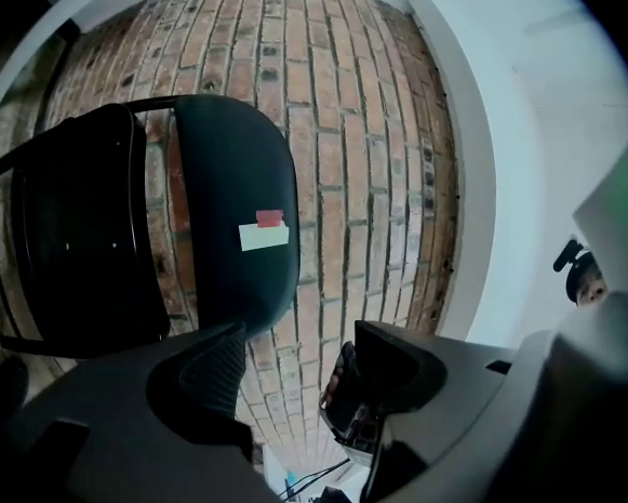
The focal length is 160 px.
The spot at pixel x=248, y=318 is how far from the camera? 10.1 in
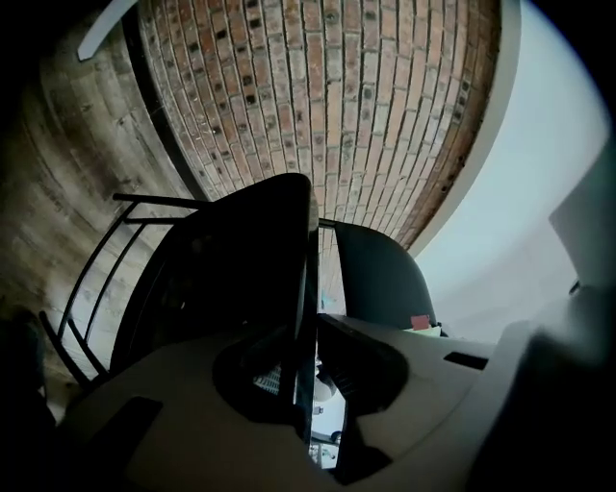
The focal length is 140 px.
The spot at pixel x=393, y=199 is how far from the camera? 26.7 in
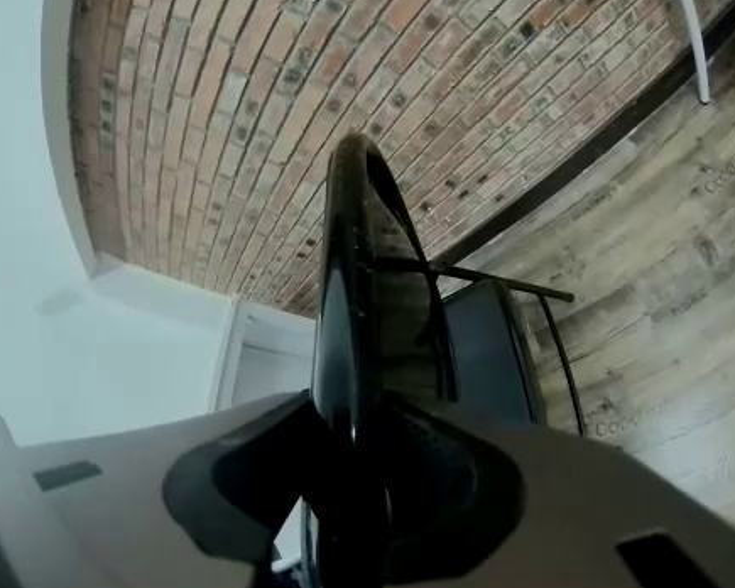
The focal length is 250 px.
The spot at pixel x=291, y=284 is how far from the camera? 43.0 in
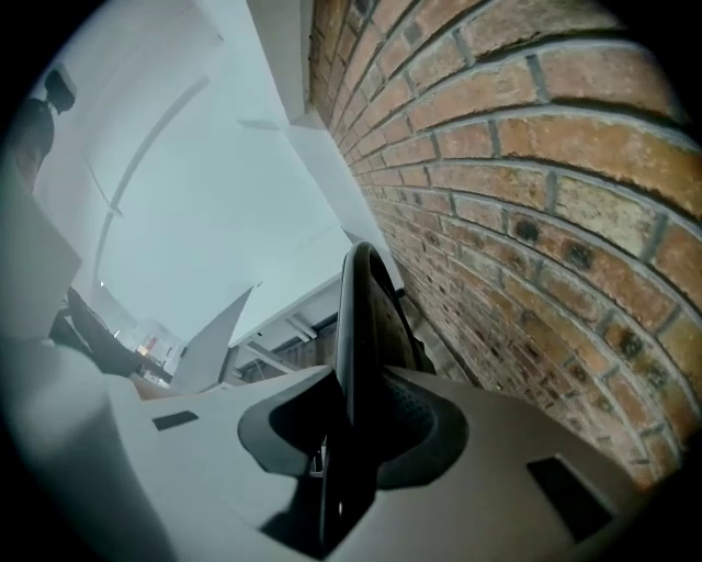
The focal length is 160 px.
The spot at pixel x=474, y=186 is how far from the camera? 7.7 in
